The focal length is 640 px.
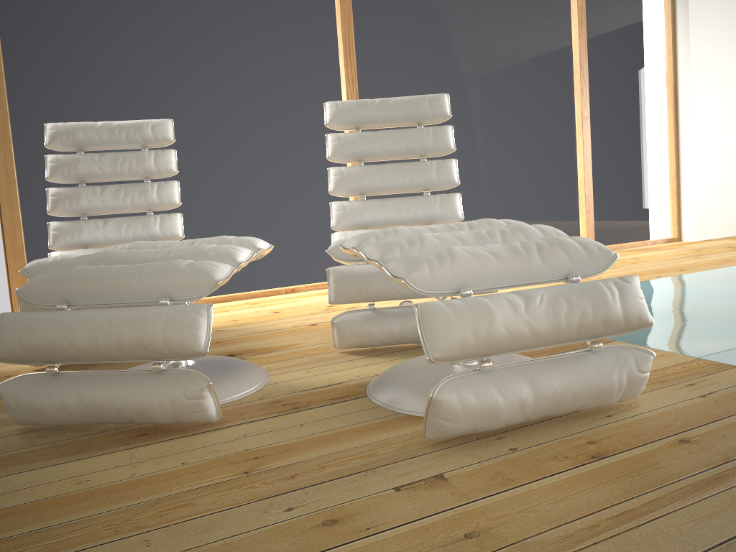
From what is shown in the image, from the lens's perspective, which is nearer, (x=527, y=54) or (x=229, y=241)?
(x=229, y=241)

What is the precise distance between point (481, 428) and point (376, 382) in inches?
18.6

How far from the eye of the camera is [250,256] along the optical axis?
5.88ft

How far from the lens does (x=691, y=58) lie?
4955 millimetres

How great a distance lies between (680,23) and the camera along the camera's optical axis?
4994 millimetres

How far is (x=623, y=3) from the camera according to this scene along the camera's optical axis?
4.82 metres

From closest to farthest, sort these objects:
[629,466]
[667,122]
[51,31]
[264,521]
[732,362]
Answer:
[264,521], [629,466], [732,362], [51,31], [667,122]

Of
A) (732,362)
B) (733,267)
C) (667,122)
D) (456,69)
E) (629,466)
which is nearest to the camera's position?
(629,466)

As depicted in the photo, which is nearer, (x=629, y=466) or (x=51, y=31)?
(x=629, y=466)

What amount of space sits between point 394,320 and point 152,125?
5.31 feet

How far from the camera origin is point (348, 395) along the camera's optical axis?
1703 millimetres

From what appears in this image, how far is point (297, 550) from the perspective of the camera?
96cm

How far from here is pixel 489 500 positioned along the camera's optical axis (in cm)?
107

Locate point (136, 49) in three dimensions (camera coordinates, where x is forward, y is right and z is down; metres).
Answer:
(3.34, -1.21, -1.09)

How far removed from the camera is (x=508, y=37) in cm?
437

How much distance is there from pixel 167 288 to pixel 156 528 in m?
0.66

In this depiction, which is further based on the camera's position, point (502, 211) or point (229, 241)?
point (502, 211)

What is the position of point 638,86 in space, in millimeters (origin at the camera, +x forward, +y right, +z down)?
(4930, 2094, -1318)

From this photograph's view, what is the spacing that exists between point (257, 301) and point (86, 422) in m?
1.98

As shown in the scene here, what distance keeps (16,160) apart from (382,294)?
2136 mm

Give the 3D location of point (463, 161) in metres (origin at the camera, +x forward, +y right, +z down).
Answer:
(4.26, 0.64, -0.64)

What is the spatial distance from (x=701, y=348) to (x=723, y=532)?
3.63ft

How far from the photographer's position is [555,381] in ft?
4.43
